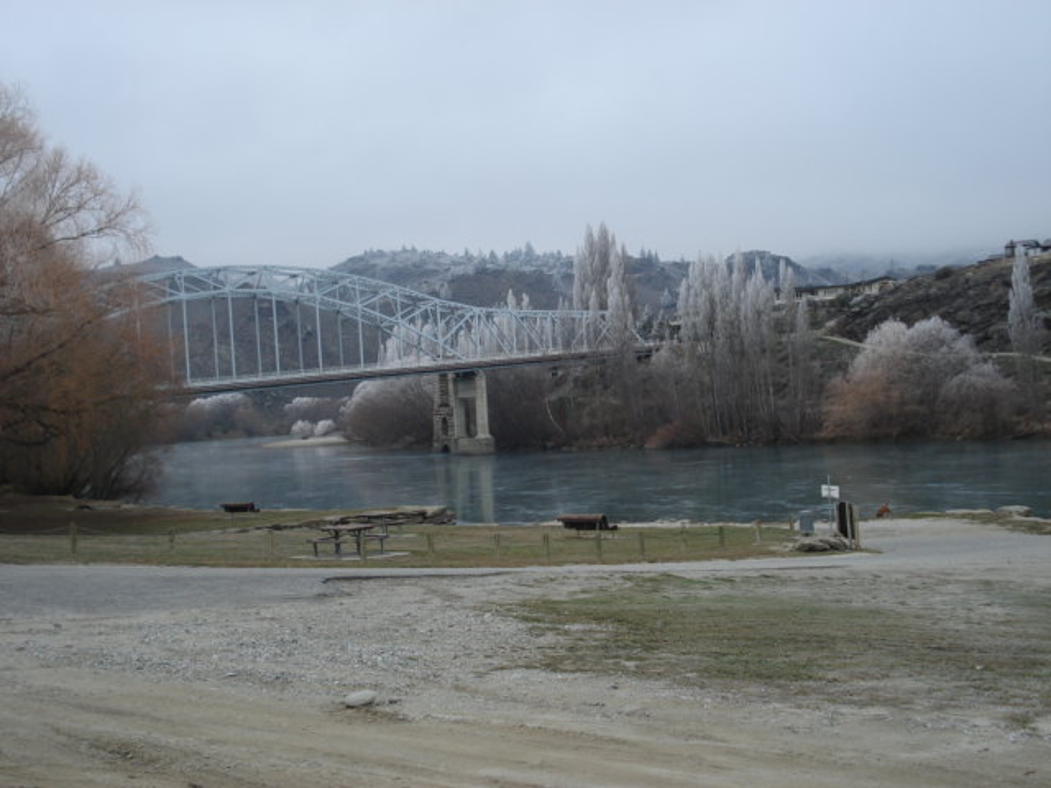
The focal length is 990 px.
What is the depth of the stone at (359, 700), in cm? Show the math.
Opposite edges: (342, 700), (377, 700)
Physical size ≈ 25.5 cm
Size in the image = 377 − 342 = 35 px
Distance from the camera = focal length × physical size / size in the image = 990 × 25.5 / 35 = 721.3 cm
